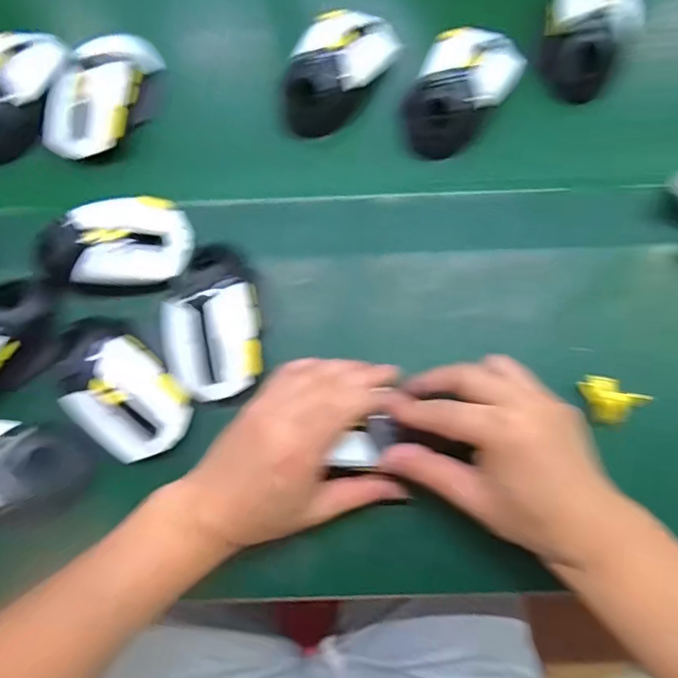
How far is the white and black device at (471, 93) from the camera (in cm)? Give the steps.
Edge pixels: (504, 34), (415, 154)
True size ~ 12.7 cm
Size in pixels = sqrt((504 - 415)**2 + (154 - 34)**2) = 149 px
Focal length ~ 500 px
Depth = focal length * true size / size in pixels = 500 * 12.7 / 149 = 42.6 cm
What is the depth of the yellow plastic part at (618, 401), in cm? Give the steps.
Edge pixels: (576, 384), (653, 398)
True size ~ 5.7 cm
Size in pixels = sqrt((653 - 576)**2 + (398 - 384)**2) = 78 px
Depth = focal length * true size / size in pixels = 500 * 5.7 / 78 = 36.5 cm
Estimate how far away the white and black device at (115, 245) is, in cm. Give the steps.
Edge pixels: (36, 249), (194, 242)
True size ~ 11.8 cm
Size in pixels = sqrt((194 - 36)**2 + (249 - 242)**2) = 158 px
Depth = focal length * true size / size in pixels = 500 * 11.8 / 158 = 37.3 cm
